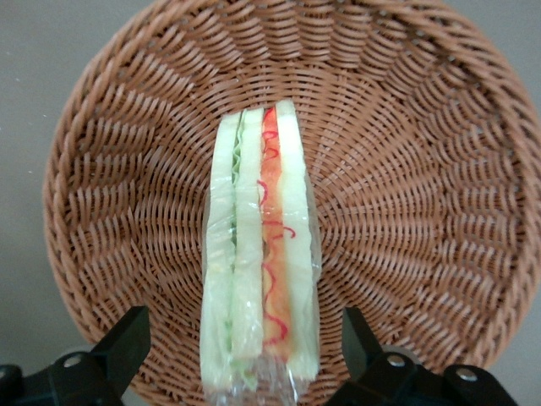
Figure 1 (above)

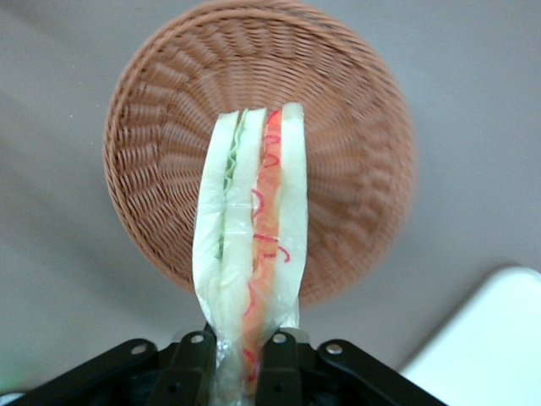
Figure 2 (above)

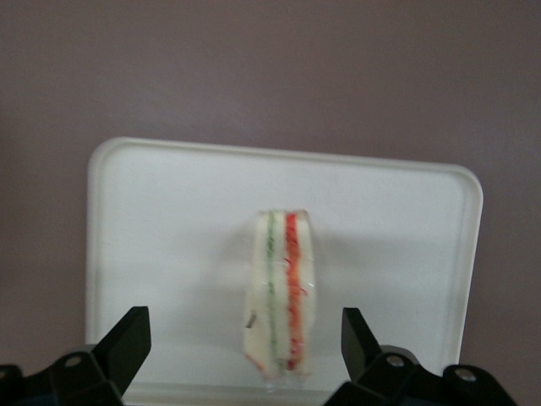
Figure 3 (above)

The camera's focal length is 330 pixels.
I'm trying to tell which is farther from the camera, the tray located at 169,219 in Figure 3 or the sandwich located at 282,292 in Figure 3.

tray

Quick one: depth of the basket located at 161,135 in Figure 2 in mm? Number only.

352

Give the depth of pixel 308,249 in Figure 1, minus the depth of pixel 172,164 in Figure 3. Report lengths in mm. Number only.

-166

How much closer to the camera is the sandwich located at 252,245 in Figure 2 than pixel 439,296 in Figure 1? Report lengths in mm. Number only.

100

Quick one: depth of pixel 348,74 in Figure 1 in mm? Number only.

210

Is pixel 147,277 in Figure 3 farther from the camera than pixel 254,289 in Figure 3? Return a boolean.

True

